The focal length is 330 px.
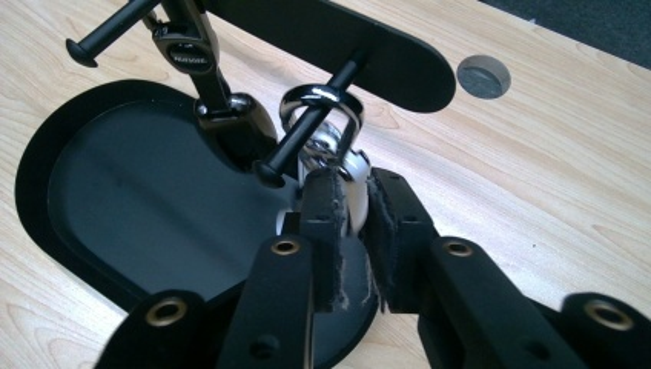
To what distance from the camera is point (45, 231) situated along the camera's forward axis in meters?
0.27

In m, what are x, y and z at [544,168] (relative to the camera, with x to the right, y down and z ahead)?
(0.186, -0.013, 0.281)

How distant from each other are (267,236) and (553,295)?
220mm

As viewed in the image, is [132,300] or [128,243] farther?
[128,243]

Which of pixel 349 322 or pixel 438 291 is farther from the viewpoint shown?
pixel 349 322

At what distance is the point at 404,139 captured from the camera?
292mm

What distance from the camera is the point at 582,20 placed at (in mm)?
925

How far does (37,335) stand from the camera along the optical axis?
24.3 centimetres

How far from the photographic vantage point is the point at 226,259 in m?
0.26

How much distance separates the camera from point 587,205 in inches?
10.63

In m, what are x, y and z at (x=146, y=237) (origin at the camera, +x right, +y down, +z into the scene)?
(-0.141, 0.042, 0.263)

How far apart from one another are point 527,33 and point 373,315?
1.008 feet

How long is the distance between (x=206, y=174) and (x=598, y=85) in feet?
1.19

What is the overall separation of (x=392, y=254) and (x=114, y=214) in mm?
267

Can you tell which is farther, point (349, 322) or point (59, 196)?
point (59, 196)

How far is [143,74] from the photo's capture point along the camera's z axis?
1.042ft

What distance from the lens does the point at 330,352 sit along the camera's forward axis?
23.2 cm
